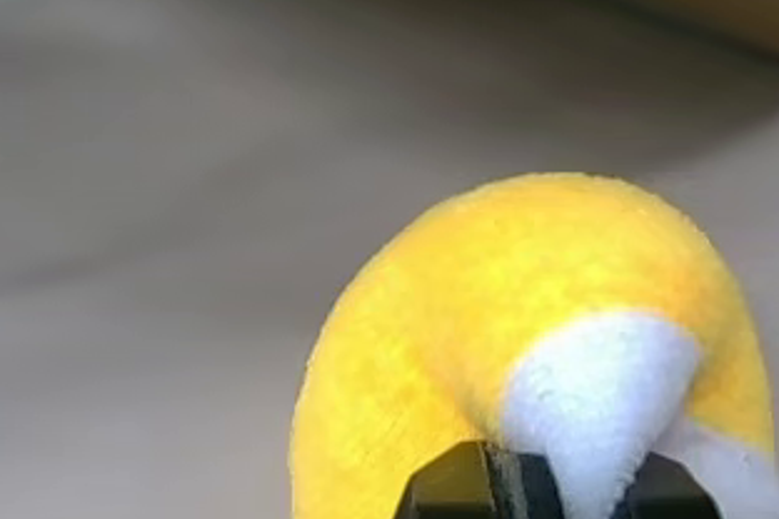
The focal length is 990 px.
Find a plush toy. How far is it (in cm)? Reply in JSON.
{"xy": [550, 315], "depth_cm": 8.9}
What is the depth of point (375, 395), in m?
0.100
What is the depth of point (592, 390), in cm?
8.3
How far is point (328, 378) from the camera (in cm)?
10.6
